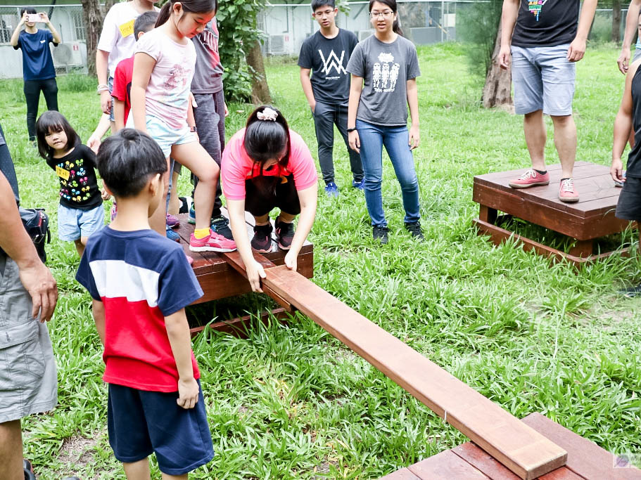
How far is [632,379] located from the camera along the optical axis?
119 inches

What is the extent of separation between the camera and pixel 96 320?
83.9 inches

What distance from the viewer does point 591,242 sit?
4.30 meters

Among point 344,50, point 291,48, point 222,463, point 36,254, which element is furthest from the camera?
point 291,48

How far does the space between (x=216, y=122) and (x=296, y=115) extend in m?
5.88

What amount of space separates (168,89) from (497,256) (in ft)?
8.36

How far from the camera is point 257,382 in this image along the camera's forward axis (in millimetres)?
3119

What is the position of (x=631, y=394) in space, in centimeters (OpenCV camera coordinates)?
(148, 74, 299)

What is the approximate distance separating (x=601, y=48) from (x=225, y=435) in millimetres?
20217

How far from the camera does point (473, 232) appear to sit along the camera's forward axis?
5027 mm

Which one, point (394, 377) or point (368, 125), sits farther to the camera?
point (368, 125)

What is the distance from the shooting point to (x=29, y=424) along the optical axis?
292cm

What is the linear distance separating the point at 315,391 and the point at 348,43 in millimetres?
4065

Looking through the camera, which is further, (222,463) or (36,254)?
(222,463)

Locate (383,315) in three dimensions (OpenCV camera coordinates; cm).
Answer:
(37, 45, 371)

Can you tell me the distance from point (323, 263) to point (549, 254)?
5.29 feet

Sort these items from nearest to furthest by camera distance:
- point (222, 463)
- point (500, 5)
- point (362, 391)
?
point (222, 463)
point (362, 391)
point (500, 5)

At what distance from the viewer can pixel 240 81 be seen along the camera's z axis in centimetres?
991

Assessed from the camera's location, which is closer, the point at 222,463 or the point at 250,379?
the point at 222,463

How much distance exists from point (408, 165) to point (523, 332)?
1702 millimetres

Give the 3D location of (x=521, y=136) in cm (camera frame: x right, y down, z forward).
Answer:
(279, -144, 872)

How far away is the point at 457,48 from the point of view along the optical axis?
66.6ft

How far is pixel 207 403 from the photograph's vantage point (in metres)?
3.02
